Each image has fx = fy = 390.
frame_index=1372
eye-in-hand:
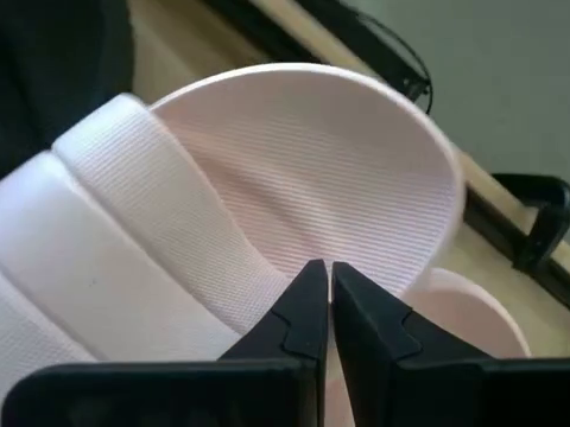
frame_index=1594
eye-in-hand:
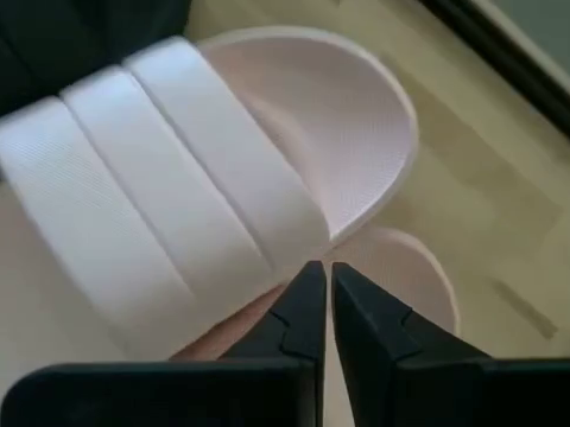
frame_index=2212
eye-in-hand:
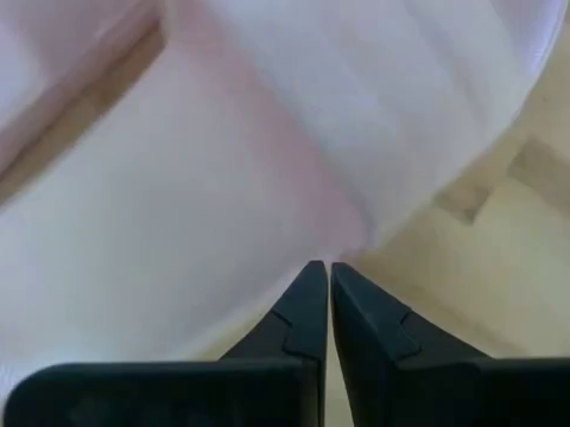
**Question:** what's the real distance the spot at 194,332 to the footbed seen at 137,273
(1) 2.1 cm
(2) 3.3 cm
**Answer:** 2

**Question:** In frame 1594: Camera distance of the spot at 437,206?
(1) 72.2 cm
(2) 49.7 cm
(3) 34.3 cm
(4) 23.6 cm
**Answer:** 3

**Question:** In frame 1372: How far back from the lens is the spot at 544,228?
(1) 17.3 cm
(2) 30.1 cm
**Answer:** 2

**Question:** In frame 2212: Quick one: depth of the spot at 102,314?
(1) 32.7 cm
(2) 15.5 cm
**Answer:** 2

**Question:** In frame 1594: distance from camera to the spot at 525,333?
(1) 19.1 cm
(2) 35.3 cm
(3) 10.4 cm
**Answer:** 2

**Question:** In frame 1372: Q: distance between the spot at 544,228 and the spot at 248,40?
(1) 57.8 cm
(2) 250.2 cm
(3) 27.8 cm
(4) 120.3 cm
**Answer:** 3

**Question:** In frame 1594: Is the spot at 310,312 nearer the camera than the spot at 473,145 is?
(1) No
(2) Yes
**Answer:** 2

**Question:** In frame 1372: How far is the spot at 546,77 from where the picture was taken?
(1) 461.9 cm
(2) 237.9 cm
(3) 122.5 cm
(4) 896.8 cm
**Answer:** 3

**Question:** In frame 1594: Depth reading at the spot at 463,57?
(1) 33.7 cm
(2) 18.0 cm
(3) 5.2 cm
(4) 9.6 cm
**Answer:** 1

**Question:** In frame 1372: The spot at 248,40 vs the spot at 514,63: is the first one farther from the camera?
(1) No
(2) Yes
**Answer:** 1

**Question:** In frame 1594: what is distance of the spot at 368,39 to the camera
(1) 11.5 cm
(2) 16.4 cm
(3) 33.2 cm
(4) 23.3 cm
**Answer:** 3

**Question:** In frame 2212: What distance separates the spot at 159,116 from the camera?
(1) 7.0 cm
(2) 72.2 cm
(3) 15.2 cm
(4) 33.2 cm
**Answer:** 3

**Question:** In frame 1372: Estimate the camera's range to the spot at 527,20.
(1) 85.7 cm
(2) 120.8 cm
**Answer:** 2

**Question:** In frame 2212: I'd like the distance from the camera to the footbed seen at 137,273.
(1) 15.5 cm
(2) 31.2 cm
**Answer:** 1

